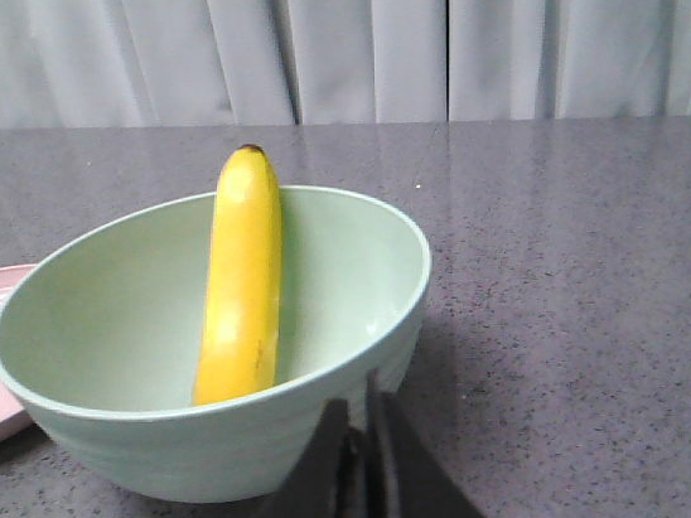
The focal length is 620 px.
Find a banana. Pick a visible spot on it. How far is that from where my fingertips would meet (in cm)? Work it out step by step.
Where the fingertips would meet: pixel (366, 444), depth ≈ 11.7 cm
Banana: pixel (242, 282), depth ≈ 32.2 cm
Forward = object depth - fingertip depth = 32.2 - 11.7 = 20.5 cm
Right of the fingertips ≈ -5.9 cm
Down from the fingertips ≈ -2.7 cm
Distance = √(forward² + right² + down²) = √(20.5² + (-5.9)² + (-2.7)²) = 21.5 cm
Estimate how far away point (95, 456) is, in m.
0.236
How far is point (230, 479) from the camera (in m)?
0.240
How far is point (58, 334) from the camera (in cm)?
31.6
